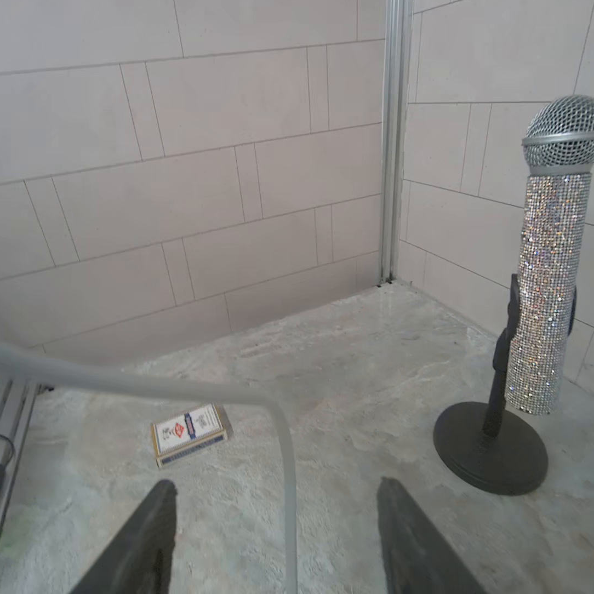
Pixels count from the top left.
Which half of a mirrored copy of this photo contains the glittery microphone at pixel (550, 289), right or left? Left.
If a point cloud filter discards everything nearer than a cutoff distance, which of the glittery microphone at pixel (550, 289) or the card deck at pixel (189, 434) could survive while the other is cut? The card deck.
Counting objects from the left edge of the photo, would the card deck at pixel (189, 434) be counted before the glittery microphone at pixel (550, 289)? Yes.
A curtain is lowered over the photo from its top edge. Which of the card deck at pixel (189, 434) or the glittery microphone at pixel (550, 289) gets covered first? The glittery microphone.
